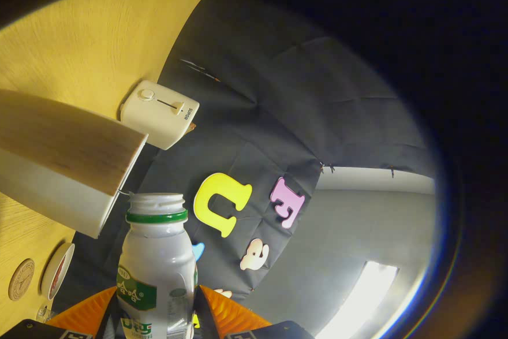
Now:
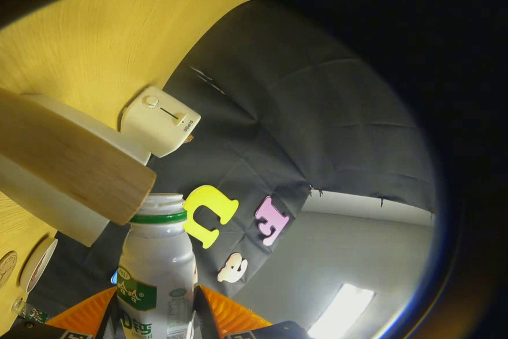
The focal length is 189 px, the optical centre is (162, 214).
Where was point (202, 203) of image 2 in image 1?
[215, 191]
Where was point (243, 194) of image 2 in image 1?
[255, 178]
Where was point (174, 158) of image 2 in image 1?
[180, 149]
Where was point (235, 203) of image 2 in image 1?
[248, 188]
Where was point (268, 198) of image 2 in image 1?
[281, 180]
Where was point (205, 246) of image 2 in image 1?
[223, 235]
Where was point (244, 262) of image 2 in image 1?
[265, 247]
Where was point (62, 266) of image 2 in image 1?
[83, 269]
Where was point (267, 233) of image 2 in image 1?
[285, 215]
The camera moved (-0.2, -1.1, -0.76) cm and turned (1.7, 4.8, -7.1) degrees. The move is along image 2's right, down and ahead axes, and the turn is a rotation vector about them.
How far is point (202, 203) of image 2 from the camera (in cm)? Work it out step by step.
Same point in image 1: (215, 191)
Lens distortion: small
With the camera's turn undone = (215, 191) rotated by (-1.7, -4.8, 7.1) degrees = (200, 203)
Shift in x = 200 − 202 = -2 px, too small to triangulate
Depth by eye ≈ 109.7 cm
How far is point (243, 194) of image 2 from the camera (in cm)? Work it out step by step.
Same point in image 1: (255, 178)
Lens distortion: too large to triangulate
Depth by eye ≈ 119.3 cm
